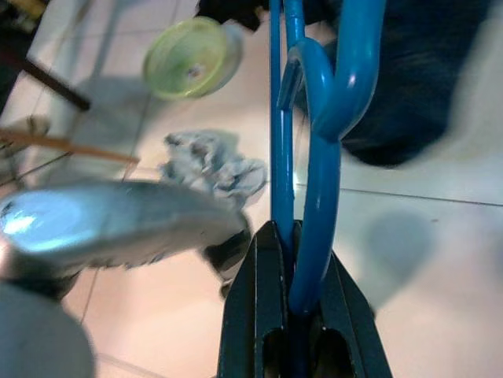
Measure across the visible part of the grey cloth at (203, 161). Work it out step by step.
Actual size ≈ 30.2 cm
Endpoints: (168, 149), (264, 183)
Size in pixels = sqrt((264 - 168)^2 + (183 - 149)^2) = 102 px
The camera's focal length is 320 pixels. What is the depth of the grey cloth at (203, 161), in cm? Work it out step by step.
Depth = focal length * actual size / size in pixels = 320 * 30.2 / 102 = 94.7 cm
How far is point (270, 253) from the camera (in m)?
0.081
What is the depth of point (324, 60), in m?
0.066
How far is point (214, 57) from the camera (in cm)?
104.1
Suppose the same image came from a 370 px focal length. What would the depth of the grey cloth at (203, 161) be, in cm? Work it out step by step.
Depth = focal length * actual size / size in pixels = 370 * 30.2 / 102 = 109.5 cm
